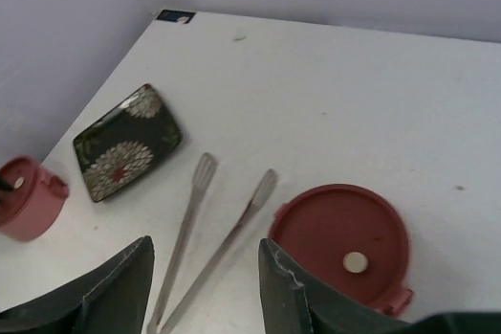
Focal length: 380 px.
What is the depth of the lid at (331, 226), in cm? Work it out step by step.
Real span ≈ 13.6 cm
Edges: (290, 202), (405, 271)
Span in pixels = √((405 − 290)² + (271 − 202)²) = 134 px
Distance = focal length × real span ÷ span in pixels = 380 × 13.6 ÷ 134 = 38.6 cm
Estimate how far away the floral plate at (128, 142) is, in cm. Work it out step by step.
Real span ≈ 19.2 cm
Edges: (83, 176), (168, 111)
Span in pixels = √((168 − 83)² + (176 − 111)²) = 107 px
Distance = focal length × real span ÷ span in pixels = 380 × 19.2 ÷ 107 = 68.2 cm
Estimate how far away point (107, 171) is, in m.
0.670
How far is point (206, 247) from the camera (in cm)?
52.8
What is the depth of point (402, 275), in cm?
34.5
